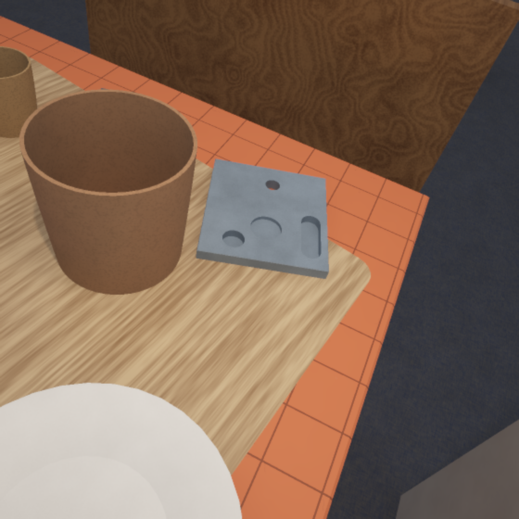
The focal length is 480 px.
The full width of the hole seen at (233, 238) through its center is 0.7 inches.
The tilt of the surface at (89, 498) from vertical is 90°.
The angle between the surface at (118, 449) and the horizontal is 27°.
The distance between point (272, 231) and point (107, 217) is 5.9 inches.
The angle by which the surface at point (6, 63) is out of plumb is 2°.
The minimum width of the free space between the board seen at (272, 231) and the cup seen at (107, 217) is 0.4 inches.
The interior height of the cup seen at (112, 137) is 3.5 inches.
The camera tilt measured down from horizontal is 49°.
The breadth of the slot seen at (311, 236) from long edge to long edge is 0.6 inches.
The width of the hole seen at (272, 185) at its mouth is 0.5 inches.
